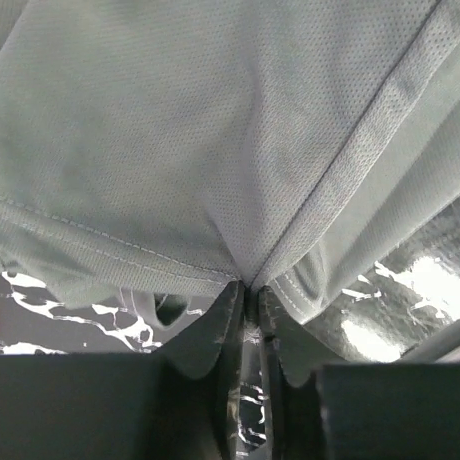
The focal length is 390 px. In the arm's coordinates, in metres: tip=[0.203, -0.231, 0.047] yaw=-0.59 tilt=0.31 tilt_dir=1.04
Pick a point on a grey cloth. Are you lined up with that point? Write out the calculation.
Grey cloth: at (180, 147)
Going straight down, the gripper lands at: (251, 291)
Error right in the image ≈ -0.030 m
Error up in the image ≈ 0.046 m
Image right, in the arm's axes = (cos(yaw), sin(yaw)) = (cos(-0.59), sin(-0.59)) = (0.831, -0.556)
Image up, in the arm's axes = (-sin(yaw), cos(yaw)) = (0.556, 0.831)
Move = error right · image right + error up · image up = -0.030 · (0.831, -0.556) + 0.046 · (0.556, 0.831) = (0.001, 0.055) m
Goal = tip + move = (0.203, -0.231) + (0.001, 0.055) = (0.204, -0.176) m
Length of the move = √(0.001² + 0.055²) = 0.055 m
Lined up (within 0.02 m)? 0.055 ≥ 0.02, so no
